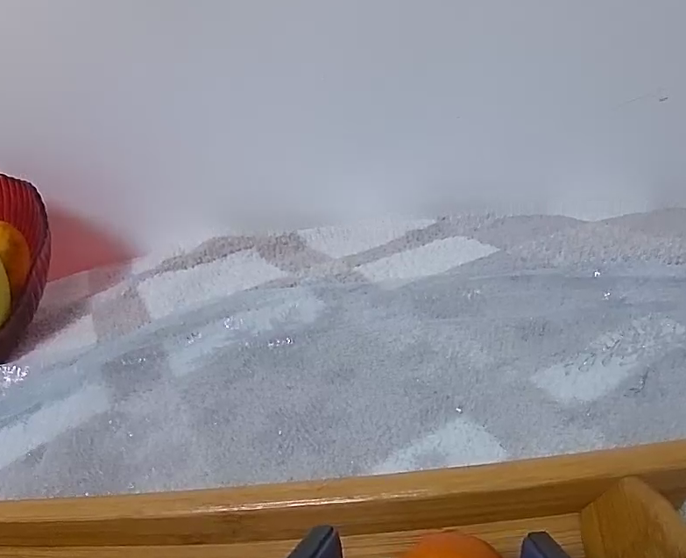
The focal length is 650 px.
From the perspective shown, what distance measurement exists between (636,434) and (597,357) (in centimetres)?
5.5

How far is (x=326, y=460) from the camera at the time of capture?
0.256 metres

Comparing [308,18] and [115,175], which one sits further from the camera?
[115,175]

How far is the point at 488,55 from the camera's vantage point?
1.485 ft

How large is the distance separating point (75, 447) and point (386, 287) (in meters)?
0.200

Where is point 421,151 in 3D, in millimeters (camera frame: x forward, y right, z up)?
(499, 59, 100)

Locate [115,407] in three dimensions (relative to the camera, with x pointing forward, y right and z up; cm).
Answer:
(32.9, -12.3, -6.4)

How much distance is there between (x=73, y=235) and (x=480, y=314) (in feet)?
1.393

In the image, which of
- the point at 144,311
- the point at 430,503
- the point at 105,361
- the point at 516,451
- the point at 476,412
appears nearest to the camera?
the point at 430,503

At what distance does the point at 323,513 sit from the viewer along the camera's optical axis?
0.659ft

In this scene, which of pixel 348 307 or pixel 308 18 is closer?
pixel 348 307

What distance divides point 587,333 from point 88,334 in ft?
1.069

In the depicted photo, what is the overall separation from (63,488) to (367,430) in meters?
0.148

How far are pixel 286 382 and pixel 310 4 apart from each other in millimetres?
292

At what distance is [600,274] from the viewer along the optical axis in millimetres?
344

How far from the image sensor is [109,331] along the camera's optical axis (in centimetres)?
42.3

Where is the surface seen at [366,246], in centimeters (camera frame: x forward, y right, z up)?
(47.9, 1.7, 2.4)

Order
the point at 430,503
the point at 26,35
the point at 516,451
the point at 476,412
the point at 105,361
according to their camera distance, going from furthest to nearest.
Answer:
the point at 26,35
the point at 105,361
the point at 476,412
the point at 516,451
the point at 430,503

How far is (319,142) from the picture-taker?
510 millimetres

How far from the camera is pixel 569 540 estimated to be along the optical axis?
0.180 metres

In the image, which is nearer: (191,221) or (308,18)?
(308,18)

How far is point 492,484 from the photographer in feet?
0.620

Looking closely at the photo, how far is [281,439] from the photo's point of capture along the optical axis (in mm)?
274
